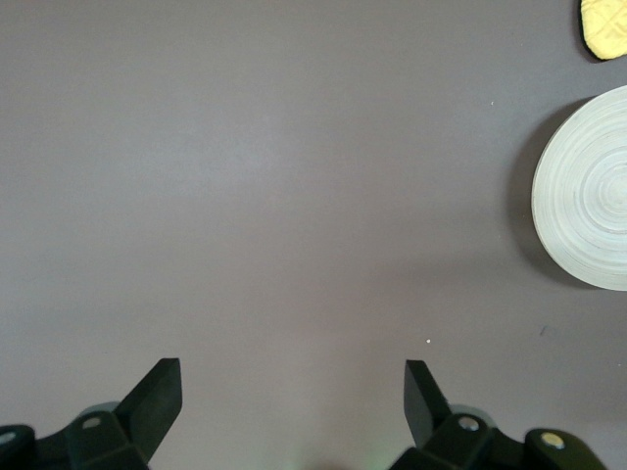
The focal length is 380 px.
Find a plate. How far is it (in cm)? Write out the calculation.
Position in the image: (588, 191)
Endpoints: (578, 109), (578, 278)
Apparent size = 278 - 109 = 169 px
Real size ~ 24.8 cm
Depth = focal length * real size / apparent size = 380 * 24.8 / 169 = 55.8 cm
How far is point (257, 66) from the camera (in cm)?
58.8
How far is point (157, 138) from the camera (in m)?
0.616
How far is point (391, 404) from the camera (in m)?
0.661
